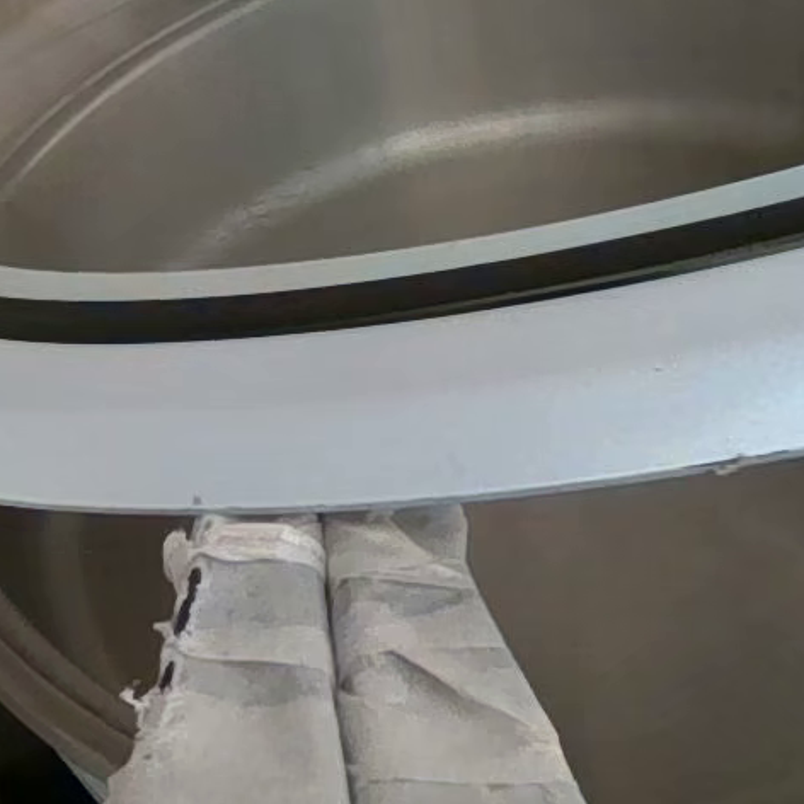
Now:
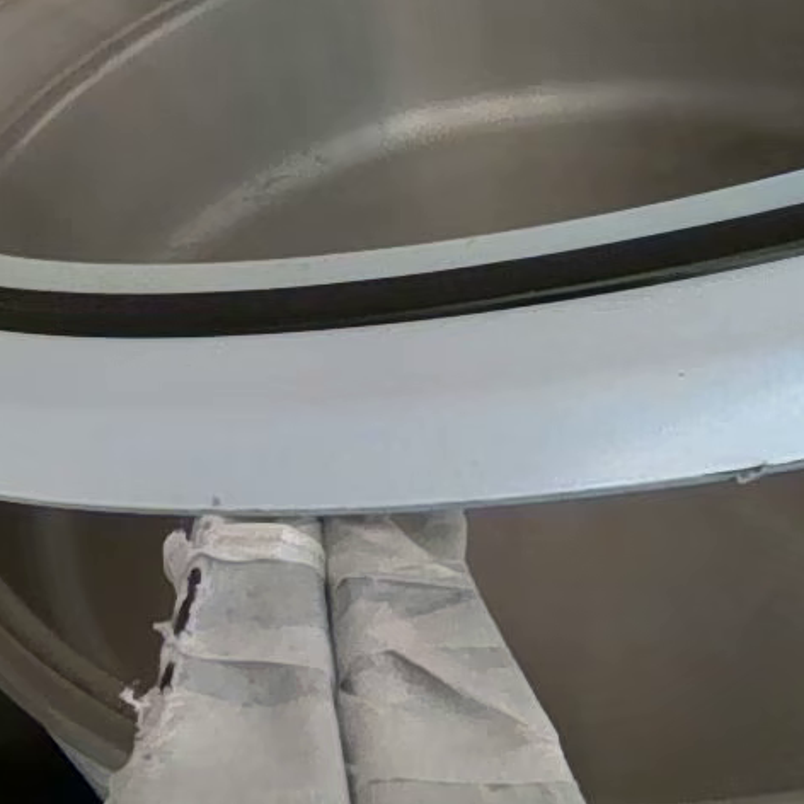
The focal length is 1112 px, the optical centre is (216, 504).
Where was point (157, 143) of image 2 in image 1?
[160, 165]
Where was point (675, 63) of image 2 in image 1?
[673, 82]
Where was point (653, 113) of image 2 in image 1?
[651, 131]
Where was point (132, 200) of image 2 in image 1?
[135, 221]
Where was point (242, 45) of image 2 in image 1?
[244, 67]
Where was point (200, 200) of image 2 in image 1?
[203, 220]
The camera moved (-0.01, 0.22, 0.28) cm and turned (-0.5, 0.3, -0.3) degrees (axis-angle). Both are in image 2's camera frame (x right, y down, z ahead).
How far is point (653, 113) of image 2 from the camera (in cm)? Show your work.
Same point in image 1: (651, 131)
Lens distortion: small
With the camera's turn undone = (651, 131) rotated by (0.5, -0.3, 0.3) degrees = (648, 123)
Shift in y = 123 - 113 = 10 px
Pixels from centre = 123 - 504 = -381 px
Depth = (focal length · move down - pixels from centre · move ahead) / shift = (1112 · 0.22 - (-381) · 0.28) / 10 = (244.64 - (-106.68)) / 10 = 351.32 / 10 = 35.1 cm
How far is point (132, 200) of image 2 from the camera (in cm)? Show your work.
Same point in image 1: (135, 221)
Lens distortion: small
With the camera's turn undone = (135, 221) rotated by (0.5, -0.3, 0.3) degrees = (130, 210)
Shift in y = 210 - 200 = 10 px
Pixels from centre = 210 - 504 = -294 px
Depth = (focal length · move down - pixels from centre · move ahead) / shift = (1112 · 0.22 - (-294) · 0.28) / 10 = (244.64 - (-82.32)) / 10 = 326.96 / 10 = 32.7 cm
